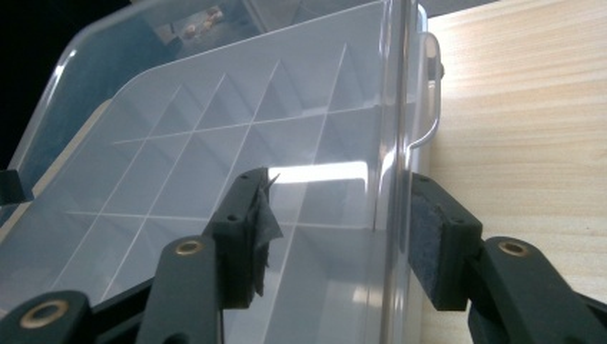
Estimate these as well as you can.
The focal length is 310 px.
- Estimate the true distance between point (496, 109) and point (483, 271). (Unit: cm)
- approx. 19.3 cm
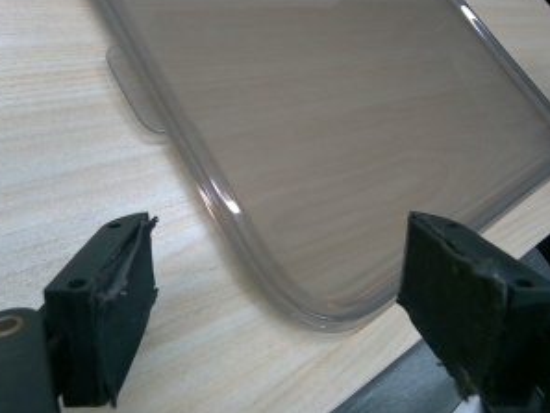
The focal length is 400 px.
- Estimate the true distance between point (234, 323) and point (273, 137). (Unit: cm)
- approx. 8.7 cm
